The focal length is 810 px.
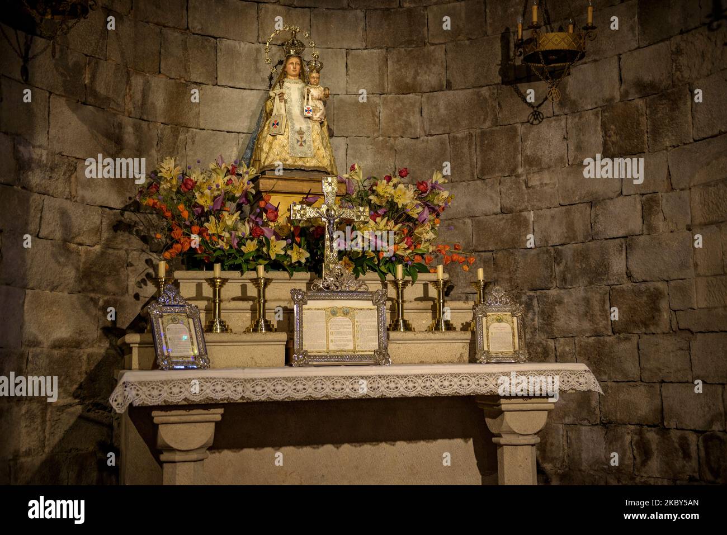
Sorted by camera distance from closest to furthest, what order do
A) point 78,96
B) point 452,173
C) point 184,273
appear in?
point 184,273
point 78,96
point 452,173

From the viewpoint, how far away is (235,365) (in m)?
4.62

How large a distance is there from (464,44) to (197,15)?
240cm

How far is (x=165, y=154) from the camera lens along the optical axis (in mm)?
6762

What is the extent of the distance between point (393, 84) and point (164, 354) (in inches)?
159

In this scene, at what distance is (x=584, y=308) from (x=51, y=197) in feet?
13.6

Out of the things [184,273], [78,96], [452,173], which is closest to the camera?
[184,273]

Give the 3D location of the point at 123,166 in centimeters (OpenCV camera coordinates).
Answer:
(-192, -81, 646)

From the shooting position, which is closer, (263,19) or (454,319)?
(454,319)

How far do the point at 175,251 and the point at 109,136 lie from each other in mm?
1667

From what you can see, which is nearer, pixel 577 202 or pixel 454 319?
pixel 454 319

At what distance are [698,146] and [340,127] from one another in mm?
3078

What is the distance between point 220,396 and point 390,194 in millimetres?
2093

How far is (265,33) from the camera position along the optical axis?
7.32m

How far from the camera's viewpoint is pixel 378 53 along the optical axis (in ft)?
24.6

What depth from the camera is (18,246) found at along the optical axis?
5488 mm

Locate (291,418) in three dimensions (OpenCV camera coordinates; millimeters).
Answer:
(-444, 930, 4941)

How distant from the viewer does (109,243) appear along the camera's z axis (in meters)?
6.28

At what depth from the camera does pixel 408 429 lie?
5148 mm

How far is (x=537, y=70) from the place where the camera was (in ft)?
22.6

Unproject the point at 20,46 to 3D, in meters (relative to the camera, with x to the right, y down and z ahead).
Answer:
(-2.44, -1.57, 5.72)

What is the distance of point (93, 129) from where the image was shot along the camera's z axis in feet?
20.5
